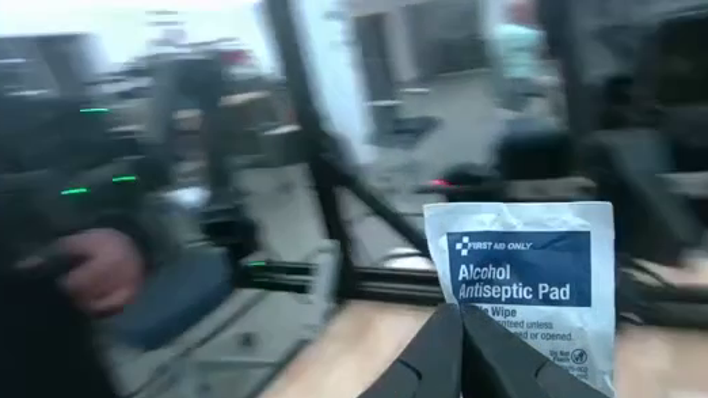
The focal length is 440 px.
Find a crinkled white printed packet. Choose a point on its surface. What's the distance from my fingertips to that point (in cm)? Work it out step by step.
Where the fingertips would meet: at (459, 321), depth ~ 10.9 cm
Crinkled white printed packet: at (522, 256), depth ~ 11.1 cm
Forward = object depth - fingertip depth = 11.1 - 10.9 = 0.2 cm
Right of the fingertips ~ 1.6 cm
Down from the fingertips ~ -1.6 cm
Distance = sqrt(forward**2 + right**2 + down**2) = sqrt(0.2**2 + 1.6**2 + (-1.6)**2) = 2.3 cm
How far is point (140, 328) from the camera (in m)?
1.369
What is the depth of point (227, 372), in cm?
179.5
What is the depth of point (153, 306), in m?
1.487
